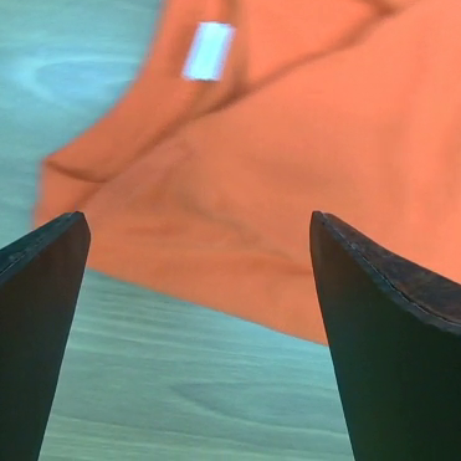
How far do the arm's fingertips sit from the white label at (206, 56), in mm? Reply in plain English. The separation between the fingertips and the white label at (206, 56) measures 112 mm.
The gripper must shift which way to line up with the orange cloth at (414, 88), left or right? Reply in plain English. Relative to the gripper, the orange cloth at (414, 88) is on the right.
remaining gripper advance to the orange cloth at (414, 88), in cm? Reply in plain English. Along the tool axis, the orange cloth at (414, 88) sits beyond the tool tip by 10.2 cm.
